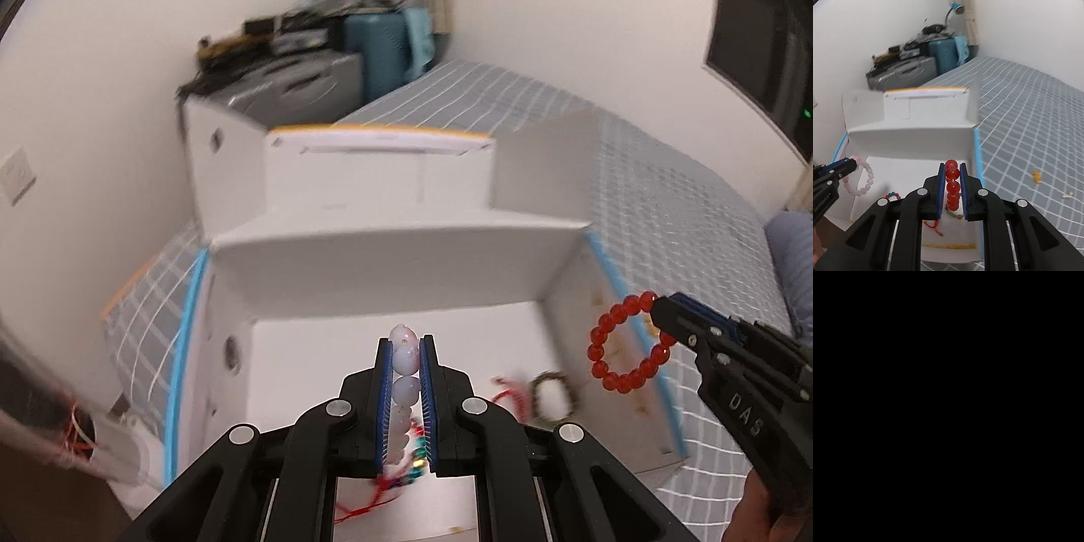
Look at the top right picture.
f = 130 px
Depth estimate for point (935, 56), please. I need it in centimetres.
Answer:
About 79 centimetres.
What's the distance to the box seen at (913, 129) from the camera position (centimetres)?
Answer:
It's 26 centimetres away.
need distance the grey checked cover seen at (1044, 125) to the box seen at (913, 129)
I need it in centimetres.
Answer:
Approximately 50 centimetres.
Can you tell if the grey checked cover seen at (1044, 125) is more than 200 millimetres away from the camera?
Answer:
yes
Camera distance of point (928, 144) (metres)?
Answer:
Estimated at 0.29 metres.
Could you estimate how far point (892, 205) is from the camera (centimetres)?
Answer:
Depth: 7 centimetres.
